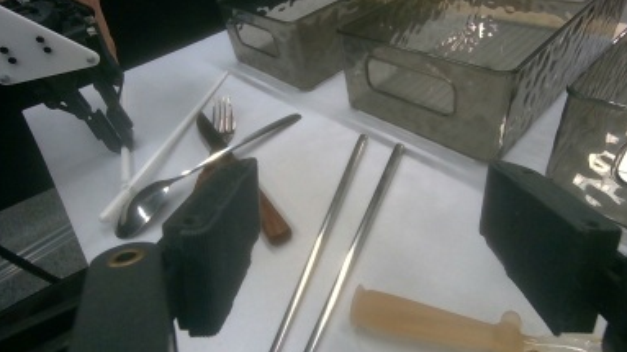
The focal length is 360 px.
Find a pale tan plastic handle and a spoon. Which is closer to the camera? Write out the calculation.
Pale tan plastic handle: pixel (385, 313), depth: about 17.6 cm
Spoon: pixel (146, 202), depth: about 26.9 cm
Compare the depths: 17.6 < 26.9
Closer to the camera: pale tan plastic handle
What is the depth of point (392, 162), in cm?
27.4
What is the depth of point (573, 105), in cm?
18.8
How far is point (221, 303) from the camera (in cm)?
7.2
